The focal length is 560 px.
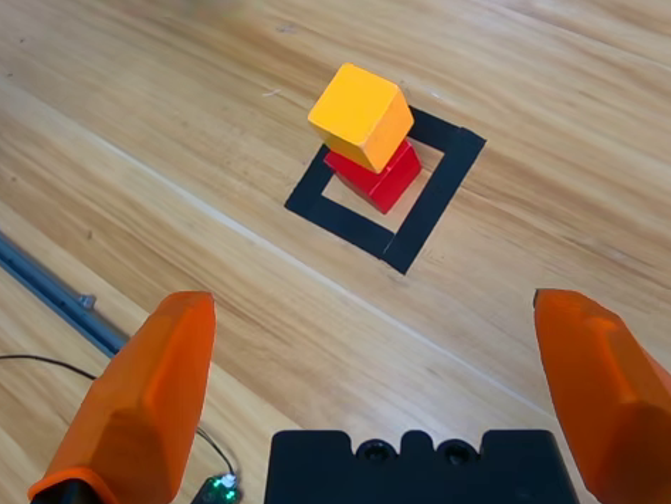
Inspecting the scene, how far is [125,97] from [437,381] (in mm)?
339

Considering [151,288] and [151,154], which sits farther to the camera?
[151,154]

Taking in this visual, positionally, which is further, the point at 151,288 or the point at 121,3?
the point at 121,3

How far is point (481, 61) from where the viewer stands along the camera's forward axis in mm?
374

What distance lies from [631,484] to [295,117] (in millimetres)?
351

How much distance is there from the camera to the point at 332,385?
1.167ft

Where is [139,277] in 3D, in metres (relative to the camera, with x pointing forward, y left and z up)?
(0.422, 0.147, -0.020)

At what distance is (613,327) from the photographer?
11.4 cm

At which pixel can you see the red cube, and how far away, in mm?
(376, 176), 335 mm

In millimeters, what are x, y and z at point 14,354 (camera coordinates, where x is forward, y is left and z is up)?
(444, 255, -82)

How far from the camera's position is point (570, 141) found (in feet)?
1.123

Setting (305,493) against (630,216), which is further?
(630,216)

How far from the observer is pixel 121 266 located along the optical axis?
430 mm

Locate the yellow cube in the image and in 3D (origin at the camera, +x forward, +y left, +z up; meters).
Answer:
[359, 114], at (0.300, -0.013, 0.073)

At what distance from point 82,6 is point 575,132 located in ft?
1.419

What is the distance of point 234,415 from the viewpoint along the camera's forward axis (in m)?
0.372

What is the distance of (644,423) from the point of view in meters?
0.097

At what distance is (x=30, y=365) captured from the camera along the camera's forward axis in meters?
0.436

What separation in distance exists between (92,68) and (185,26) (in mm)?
92

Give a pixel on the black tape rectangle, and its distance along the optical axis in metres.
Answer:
(434, 196), 0.363 metres
